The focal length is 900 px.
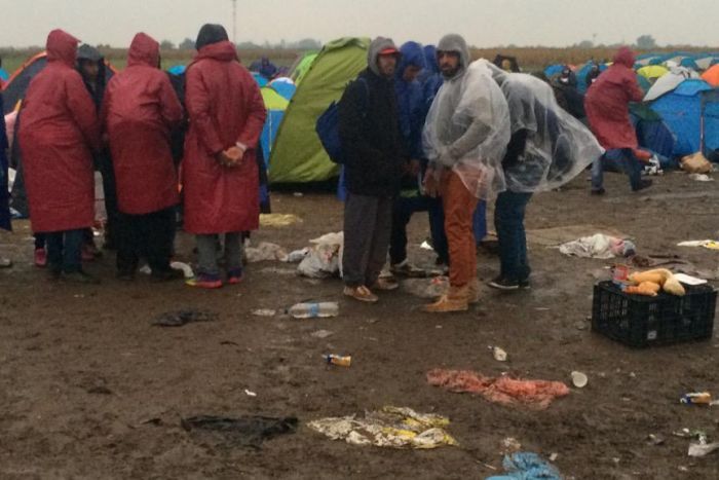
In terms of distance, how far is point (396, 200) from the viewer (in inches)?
263

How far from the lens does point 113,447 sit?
4070mm

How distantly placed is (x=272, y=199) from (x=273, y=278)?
13.4 ft

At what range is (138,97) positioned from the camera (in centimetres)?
657

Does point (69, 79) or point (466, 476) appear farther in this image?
point (69, 79)

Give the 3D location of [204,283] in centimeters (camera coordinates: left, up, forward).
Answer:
(118, -33, 688)

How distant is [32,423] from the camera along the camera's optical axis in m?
4.33

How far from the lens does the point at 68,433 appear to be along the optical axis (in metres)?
4.23

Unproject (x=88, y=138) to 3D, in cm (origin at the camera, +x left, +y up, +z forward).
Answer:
(203, 76, 674)

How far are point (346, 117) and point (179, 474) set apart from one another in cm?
298

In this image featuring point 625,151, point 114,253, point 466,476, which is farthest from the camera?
point 625,151

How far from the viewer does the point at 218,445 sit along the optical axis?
409 centimetres

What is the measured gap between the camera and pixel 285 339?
18.6 feet

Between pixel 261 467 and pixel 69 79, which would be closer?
pixel 261 467

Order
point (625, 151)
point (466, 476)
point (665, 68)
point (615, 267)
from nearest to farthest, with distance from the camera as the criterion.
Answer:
point (466, 476) < point (615, 267) < point (625, 151) < point (665, 68)

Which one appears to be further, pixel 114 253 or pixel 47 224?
pixel 114 253

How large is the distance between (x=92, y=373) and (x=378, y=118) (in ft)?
8.26

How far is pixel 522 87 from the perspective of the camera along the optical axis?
6.18 m

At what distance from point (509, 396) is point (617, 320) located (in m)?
1.23

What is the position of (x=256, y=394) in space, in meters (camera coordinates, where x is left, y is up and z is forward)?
(0.54, -0.81, 4.74)

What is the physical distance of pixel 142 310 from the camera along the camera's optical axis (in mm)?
6289

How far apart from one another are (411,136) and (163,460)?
3.32 metres

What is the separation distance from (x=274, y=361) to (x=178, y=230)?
4061 millimetres
